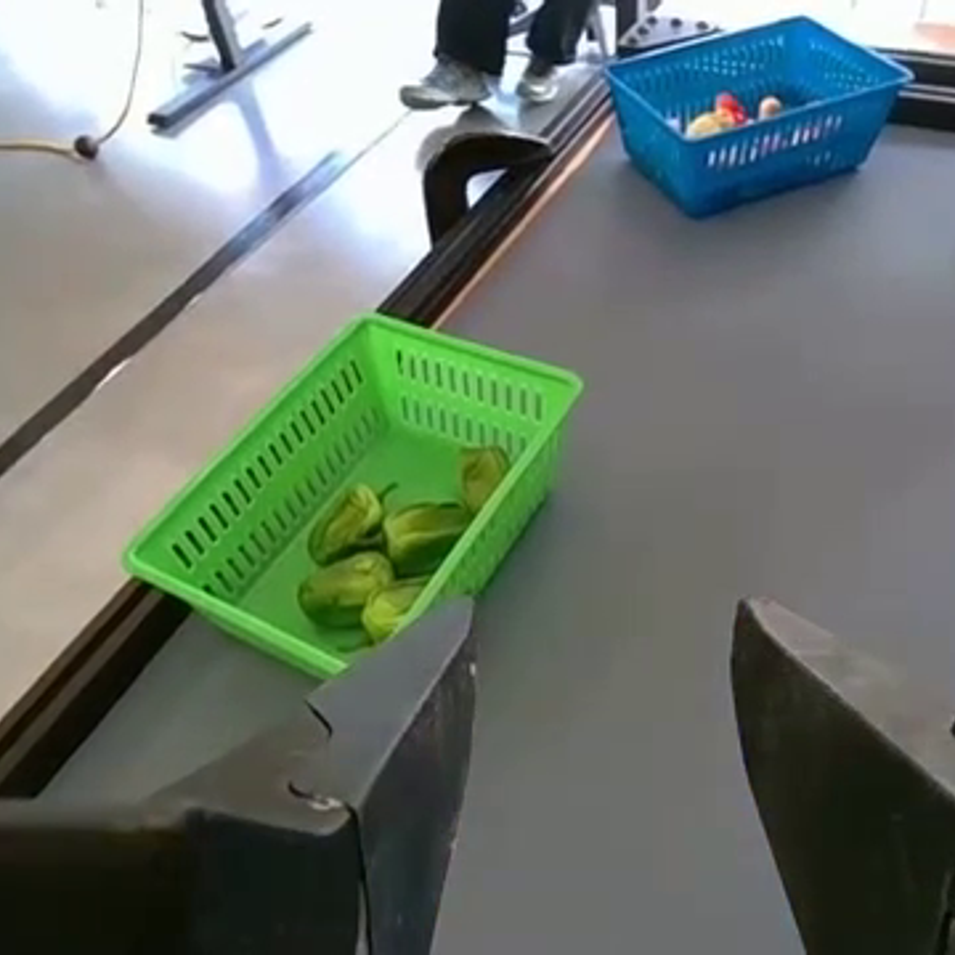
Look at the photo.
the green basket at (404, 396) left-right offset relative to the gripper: left 71 mm
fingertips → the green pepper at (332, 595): 243 mm
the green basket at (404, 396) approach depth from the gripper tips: 294 mm
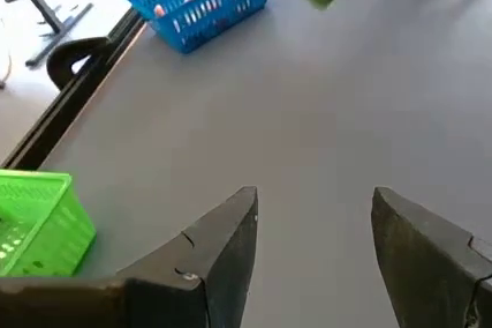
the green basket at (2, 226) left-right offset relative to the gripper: left 242 mm
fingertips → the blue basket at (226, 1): 367 mm
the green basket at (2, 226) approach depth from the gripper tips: 163 mm
